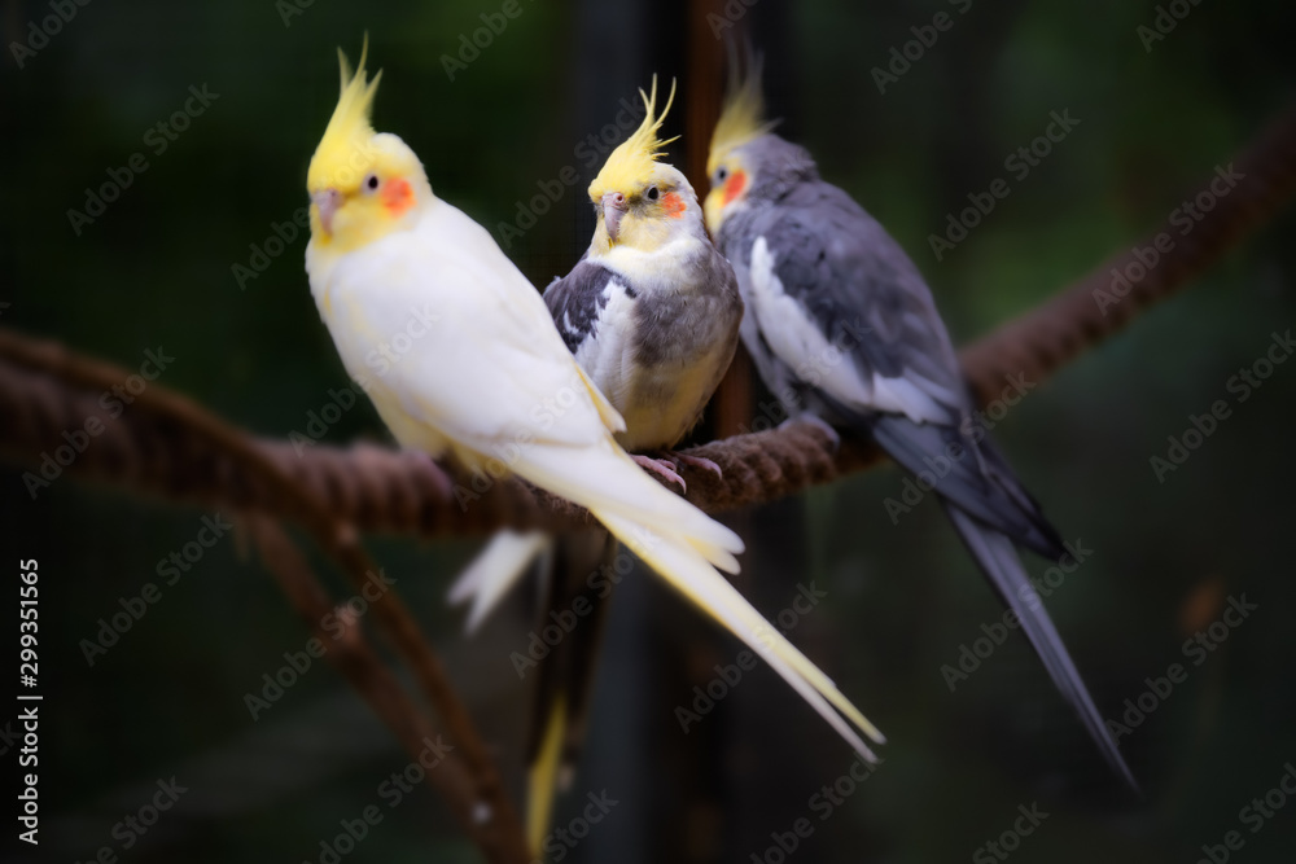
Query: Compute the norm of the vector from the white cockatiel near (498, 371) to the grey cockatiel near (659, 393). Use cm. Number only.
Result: 6.3
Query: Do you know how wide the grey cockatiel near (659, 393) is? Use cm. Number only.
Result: 6.3
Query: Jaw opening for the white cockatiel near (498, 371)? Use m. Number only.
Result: 0.062
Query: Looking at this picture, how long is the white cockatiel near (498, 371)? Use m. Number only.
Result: 0.279
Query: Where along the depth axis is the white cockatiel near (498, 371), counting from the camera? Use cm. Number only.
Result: 50.1
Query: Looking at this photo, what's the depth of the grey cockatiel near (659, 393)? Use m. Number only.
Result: 0.529
